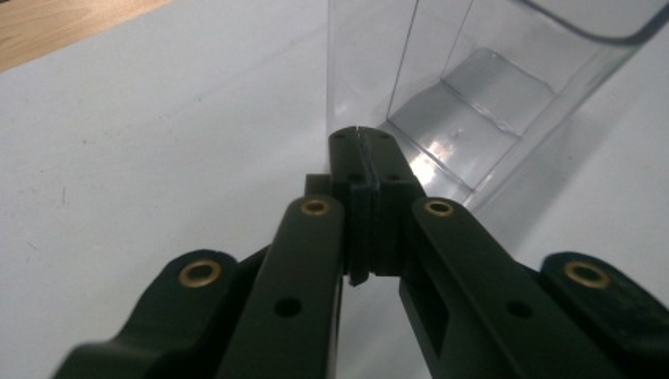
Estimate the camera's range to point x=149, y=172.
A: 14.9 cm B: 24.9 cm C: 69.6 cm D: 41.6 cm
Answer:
A: 14.9 cm
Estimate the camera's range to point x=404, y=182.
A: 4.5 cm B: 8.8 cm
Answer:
B: 8.8 cm
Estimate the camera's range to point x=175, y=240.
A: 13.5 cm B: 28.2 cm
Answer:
A: 13.5 cm
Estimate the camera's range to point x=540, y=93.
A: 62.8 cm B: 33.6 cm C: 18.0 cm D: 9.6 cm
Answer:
C: 18.0 cm
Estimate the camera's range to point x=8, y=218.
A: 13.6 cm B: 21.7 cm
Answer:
A: 13.6 cm
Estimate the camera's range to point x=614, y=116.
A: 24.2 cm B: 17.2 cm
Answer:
B: 17.2 cm
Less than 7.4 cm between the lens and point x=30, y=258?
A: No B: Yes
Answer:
A: No
